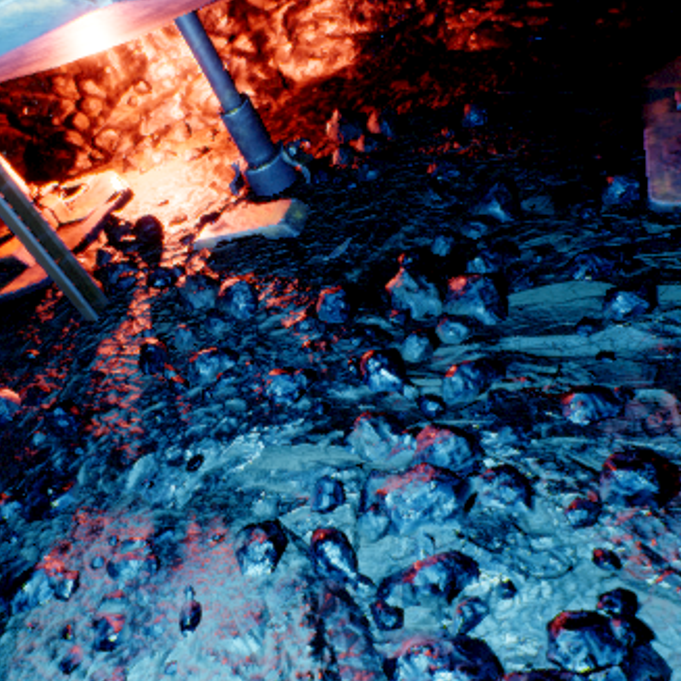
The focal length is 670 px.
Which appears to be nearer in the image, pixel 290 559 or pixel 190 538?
pixel 290 559

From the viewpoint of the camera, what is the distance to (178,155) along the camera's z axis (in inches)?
268

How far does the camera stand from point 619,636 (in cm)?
217

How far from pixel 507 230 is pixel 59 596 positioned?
311 centimetres

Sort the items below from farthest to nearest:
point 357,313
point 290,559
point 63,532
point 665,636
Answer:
point 357,313 > point 63,532 > point 290,559 > point 665,636

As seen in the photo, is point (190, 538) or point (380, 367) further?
point (380, 367)

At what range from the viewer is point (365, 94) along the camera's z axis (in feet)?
20.0

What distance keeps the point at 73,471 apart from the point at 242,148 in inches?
104

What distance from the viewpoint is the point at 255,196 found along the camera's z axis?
5268mm

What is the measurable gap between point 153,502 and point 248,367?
911mm

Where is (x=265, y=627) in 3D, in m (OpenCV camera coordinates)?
(-0.31, 1.13, 2.55)

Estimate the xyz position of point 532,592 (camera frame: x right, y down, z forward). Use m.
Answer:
(0.65, 0.89, 2.42)

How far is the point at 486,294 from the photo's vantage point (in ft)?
11.6

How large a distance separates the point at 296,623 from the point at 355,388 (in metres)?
1.26

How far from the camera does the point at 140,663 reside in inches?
99.8

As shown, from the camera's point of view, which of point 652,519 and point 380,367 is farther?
point 380,367

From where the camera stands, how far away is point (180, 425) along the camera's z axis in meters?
3.54

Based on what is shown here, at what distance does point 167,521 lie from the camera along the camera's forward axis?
312cm

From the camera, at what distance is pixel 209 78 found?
4.55 m

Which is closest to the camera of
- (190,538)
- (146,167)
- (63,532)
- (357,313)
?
(190,538)

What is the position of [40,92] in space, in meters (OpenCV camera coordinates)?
(-3.61, -2.95, 7.65)

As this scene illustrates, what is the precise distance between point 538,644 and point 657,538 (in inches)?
21.5

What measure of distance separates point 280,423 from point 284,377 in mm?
243
